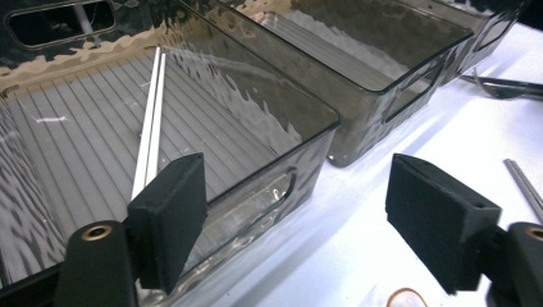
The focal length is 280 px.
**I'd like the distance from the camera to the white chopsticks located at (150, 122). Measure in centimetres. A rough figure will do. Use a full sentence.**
The white chopsticks located at (150, 122) has a depth from the camera of 24 centimeters.

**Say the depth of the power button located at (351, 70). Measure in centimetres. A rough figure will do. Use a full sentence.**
I can't answer that: there isn't a power button in the photo.

